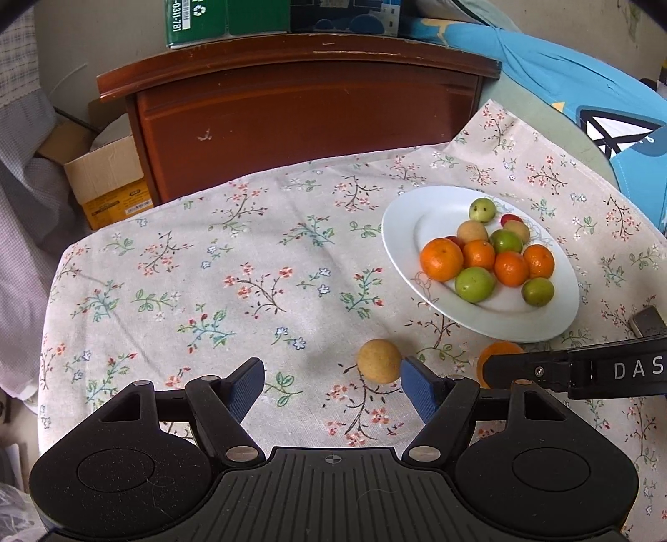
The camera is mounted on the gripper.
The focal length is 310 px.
- Which lies at the greater depth: the cardboard box at x=108, y=183 or the loose tan fruit at x=378, y=360?
= cardboard box
- Which lies at the greater depth: the white plate at x=399, y=233 or the orange at x=497, y=354?
= white plate
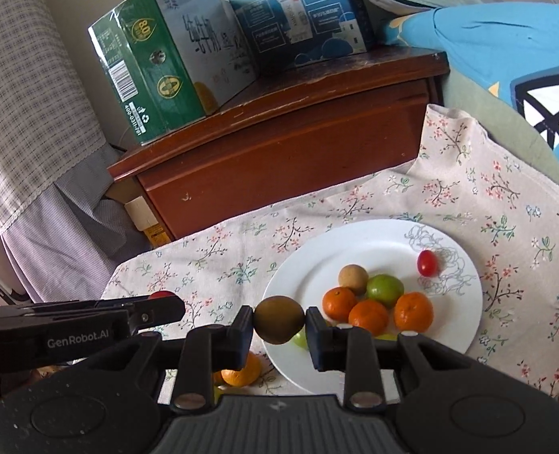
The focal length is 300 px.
- Which lies at the greater depth: the brown-green round fruit at x=279, y=319 or the green fruit at x=384, y=290?
= green fruit
- Which lies at the greater depth: the tan fruit at x=354, y=279 or pixel x=479, y=312?
= tan fruit at x=354, y=279
